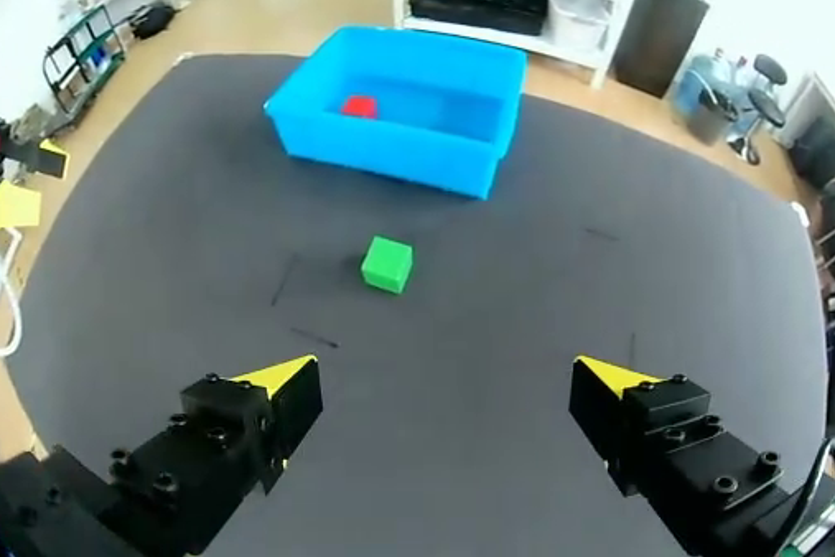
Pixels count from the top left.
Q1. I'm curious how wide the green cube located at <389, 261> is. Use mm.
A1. 34 mm

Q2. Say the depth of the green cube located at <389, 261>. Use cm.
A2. 25.7 cm

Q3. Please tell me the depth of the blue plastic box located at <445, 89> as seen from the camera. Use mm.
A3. 395 mm

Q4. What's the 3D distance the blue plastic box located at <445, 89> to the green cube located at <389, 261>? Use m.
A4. 0.245 m

